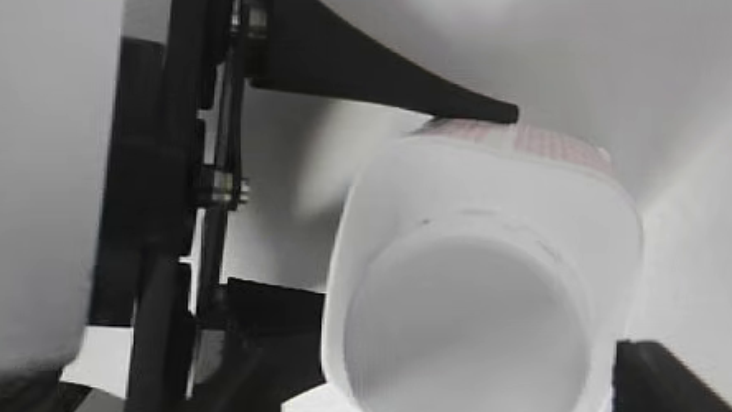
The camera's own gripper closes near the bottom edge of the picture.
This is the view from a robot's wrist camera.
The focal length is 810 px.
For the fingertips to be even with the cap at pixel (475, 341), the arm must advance 6mm.
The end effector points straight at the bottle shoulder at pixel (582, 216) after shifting 25mm right and 17mm up.
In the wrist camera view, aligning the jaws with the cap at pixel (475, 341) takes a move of 4mm right and 7mm up.
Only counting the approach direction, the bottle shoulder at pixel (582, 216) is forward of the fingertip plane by 32mm.
